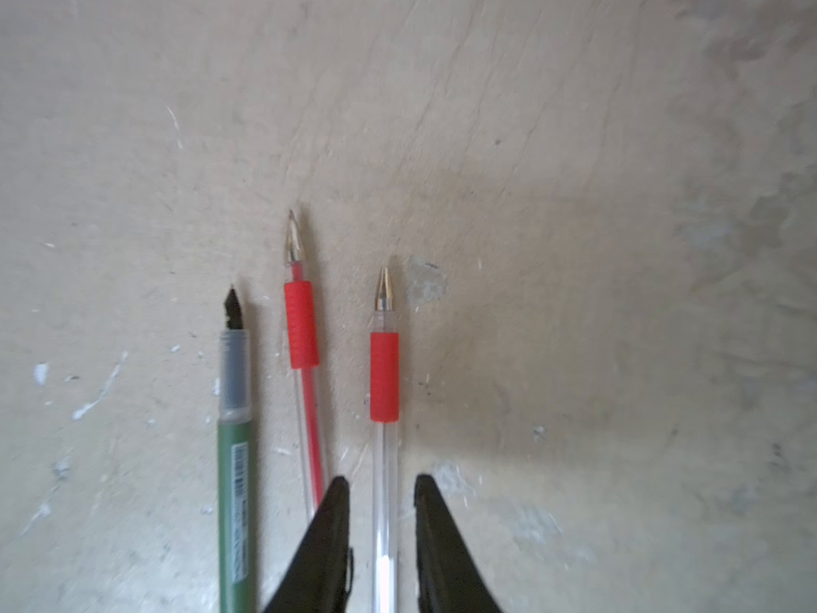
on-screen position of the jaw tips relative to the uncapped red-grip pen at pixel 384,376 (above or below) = below
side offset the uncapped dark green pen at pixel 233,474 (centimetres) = left 5.0
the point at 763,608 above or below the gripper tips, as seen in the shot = below
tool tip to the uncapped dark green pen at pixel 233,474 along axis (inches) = 0.8
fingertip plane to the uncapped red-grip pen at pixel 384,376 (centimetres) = 3.6
